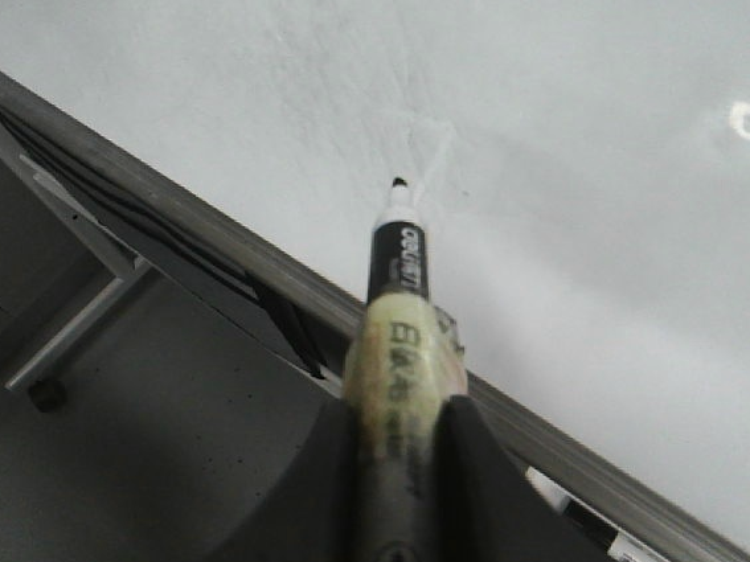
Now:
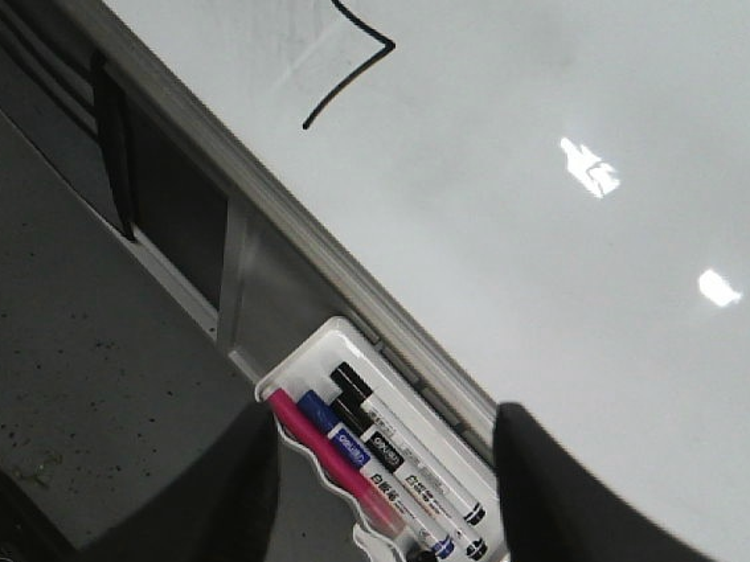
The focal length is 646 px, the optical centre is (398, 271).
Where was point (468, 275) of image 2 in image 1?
[701, 417]
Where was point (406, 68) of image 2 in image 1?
[534, 179]
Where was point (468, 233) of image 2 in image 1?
[682, 362]
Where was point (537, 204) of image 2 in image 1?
out of view
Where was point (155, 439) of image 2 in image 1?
hidden
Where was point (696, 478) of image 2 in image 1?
out of view
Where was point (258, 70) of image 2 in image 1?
[369, 229]
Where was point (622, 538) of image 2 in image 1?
on the gripper
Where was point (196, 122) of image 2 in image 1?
[323, 299]
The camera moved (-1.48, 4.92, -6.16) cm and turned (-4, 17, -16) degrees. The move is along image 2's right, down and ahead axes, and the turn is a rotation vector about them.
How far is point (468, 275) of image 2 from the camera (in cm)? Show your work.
Same point in image 1: (701, 417)
Lens distortion: small
Corrected for the turn = (701, 417) rotated by (4, -17, 16) degrees = (450, 406)
Disparity in y = 406 - 275 = 131 px
Pixels from centre = 406 - 271 = 135 px
Depth = (focal length · move down - pixels from centre · move ahead) / disparity = (646 · 4.92 - 135 · (-6.16)) / 131 = (3178.32 - (-831.6)) / 131 = 4009.92 / 131 = 30.6 cm
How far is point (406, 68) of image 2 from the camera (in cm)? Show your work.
Same point in image 1: (534, 179)
Lens distortion: small
Corrected for the turn = (534, 179) rotated by (4, -17, 16) degrees = (369, 150)
Disparity in y = 150 - 68 = 82 px
Pixels from centre = 150 - 271 = -121 px
Depth = (focal length · move down - pixels from centre · move ahead) / disparity = (646 · 4.92 - (-121) · (-6.16)) / 82 = (3178.32 - 745.36) / 82 = 2432.96 / 82 = 29.7 cm
